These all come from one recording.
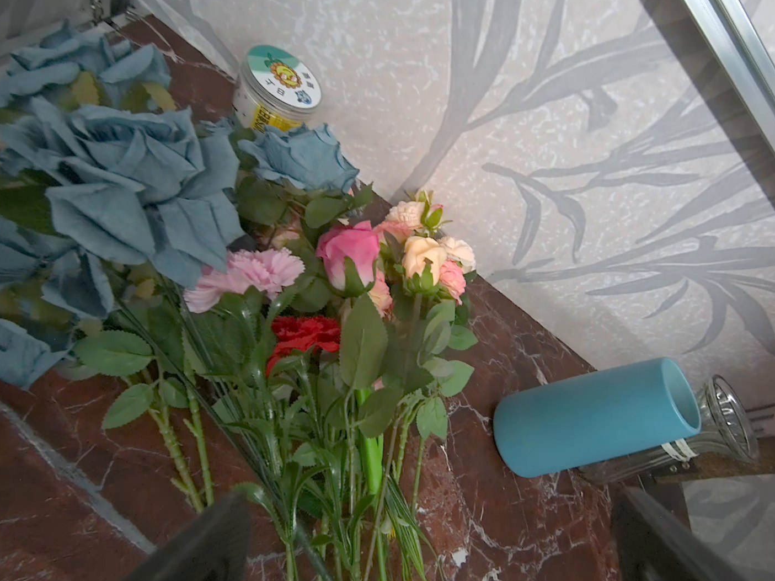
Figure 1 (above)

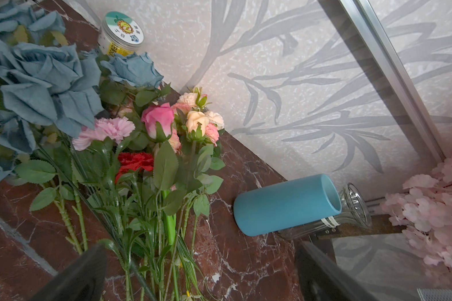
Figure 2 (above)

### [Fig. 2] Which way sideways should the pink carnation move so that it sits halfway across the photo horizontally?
right

